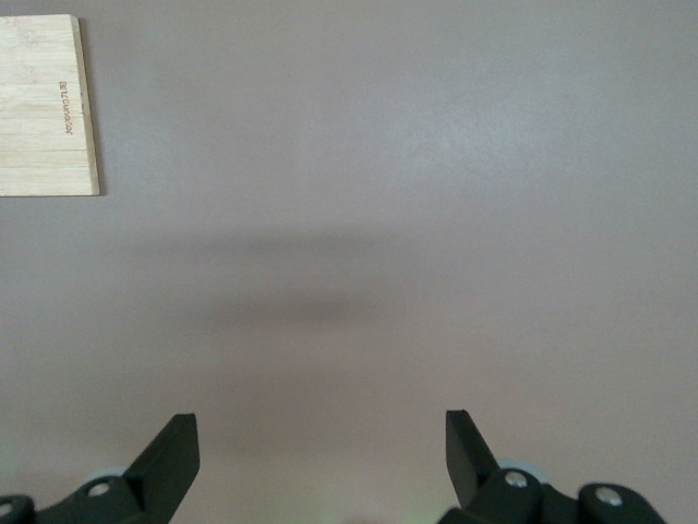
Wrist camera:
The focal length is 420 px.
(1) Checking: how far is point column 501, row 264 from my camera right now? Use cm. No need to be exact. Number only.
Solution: 58
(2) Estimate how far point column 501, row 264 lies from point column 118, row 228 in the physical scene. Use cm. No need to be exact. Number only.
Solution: 56
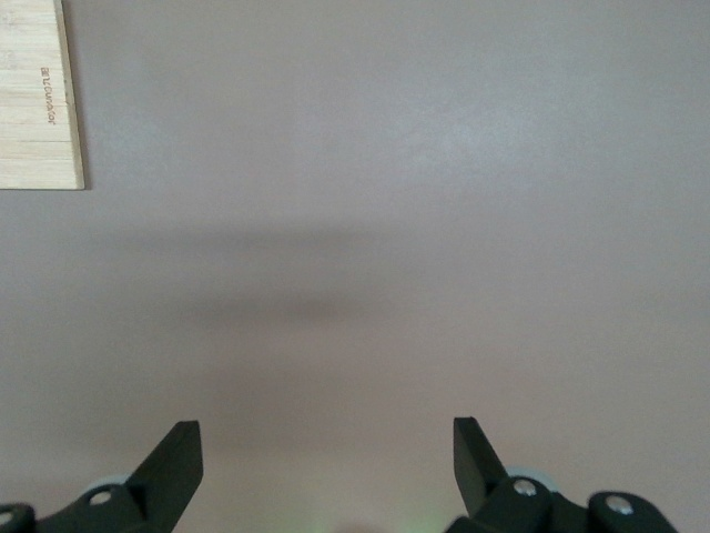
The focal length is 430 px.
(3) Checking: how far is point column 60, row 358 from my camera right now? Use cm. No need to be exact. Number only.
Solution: 65
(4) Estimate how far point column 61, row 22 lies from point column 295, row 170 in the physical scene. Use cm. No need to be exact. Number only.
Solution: 34
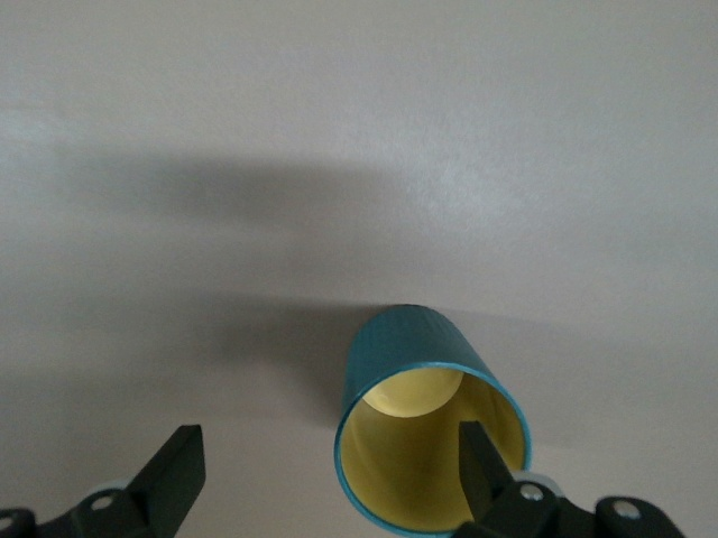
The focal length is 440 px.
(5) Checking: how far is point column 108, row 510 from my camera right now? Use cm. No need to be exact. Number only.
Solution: 10
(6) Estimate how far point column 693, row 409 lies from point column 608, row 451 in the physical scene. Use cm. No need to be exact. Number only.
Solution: 6
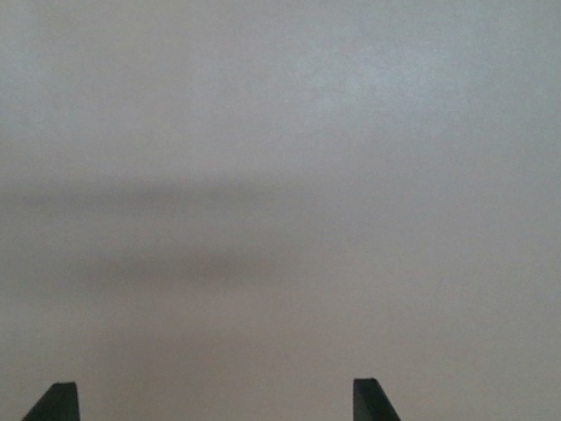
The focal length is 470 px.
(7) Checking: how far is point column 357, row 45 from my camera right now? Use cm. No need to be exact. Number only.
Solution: 56
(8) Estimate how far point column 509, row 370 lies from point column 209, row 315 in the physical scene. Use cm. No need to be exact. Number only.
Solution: 40
